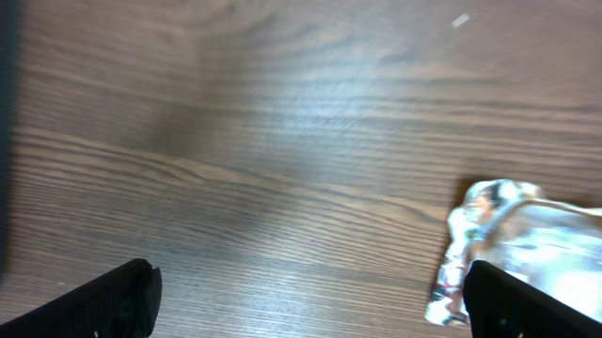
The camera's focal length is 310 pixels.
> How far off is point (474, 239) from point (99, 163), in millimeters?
roughly 322 mm
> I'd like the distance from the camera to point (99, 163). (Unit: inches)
It's roughly 9.2 in from the lens.
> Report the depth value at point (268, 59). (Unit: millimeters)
Depth: 236 mm.
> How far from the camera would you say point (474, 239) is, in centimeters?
Point (474, 239) sits about 27.4 cm away.
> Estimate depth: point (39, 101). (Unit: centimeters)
22.0 cm.
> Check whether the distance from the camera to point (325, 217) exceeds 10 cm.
Yes.
